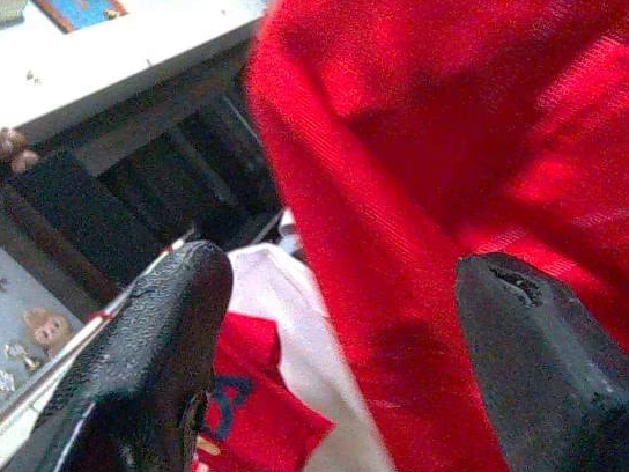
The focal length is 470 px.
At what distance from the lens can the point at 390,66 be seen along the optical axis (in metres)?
0.116

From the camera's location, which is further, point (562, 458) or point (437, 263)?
point (437, 263)

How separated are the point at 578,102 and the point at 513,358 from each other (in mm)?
70

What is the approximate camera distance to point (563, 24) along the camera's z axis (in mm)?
104

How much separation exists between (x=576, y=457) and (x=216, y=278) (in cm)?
6.7

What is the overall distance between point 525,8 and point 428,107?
3.0 centimetres

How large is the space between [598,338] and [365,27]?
0.088 meters

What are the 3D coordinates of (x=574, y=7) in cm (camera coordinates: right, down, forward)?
(5.7, -5.0, 10.2)

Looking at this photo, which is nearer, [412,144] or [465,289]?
[465,289]

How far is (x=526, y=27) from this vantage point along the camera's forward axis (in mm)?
105

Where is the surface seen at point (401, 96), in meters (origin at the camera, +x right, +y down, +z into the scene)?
(0.022, -0.035, 0.118)

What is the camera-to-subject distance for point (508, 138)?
12.2cm

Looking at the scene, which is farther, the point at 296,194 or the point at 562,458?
the point at 296,194

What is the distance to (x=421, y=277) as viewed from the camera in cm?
11.7

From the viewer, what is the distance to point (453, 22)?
110mm

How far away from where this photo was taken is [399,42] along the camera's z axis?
0.114 m

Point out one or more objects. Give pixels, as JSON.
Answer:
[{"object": "cloth", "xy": [453, 130]}]

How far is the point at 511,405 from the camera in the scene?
0.257 feet
